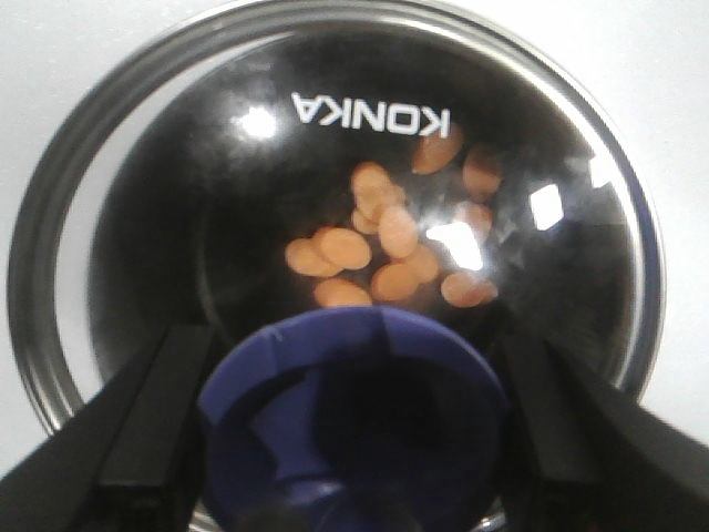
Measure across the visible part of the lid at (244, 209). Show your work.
Actual size ≈ 18.0 cm
Edges: (18, 223), (639, 185)
Apparent size = √((639 - 18)² + (223 - 185)²) = 622 px
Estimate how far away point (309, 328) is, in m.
0.089
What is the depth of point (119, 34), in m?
0.235
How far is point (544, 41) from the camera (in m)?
0.237
